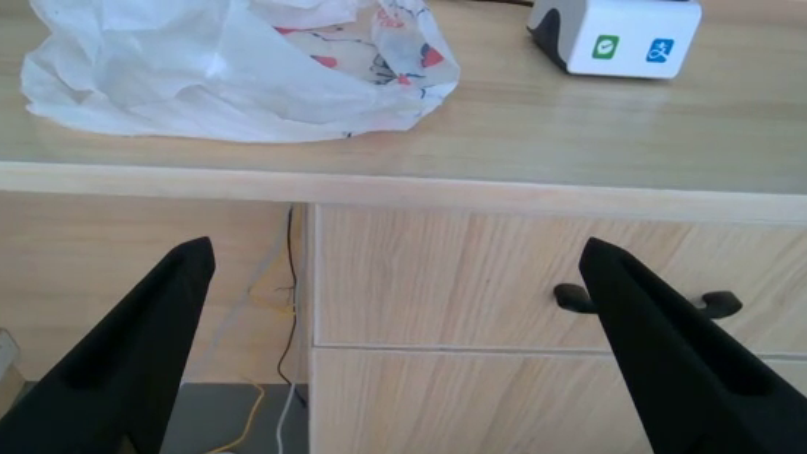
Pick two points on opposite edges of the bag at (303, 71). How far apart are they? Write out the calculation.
Actual span ≈ 27.6 cm
Endpoints: (22, 71), (458, 71)
Span in pixels = 458 − 22 = 436 px
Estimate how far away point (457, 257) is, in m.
0.29
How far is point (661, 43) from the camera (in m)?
0.38
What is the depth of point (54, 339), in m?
1.10
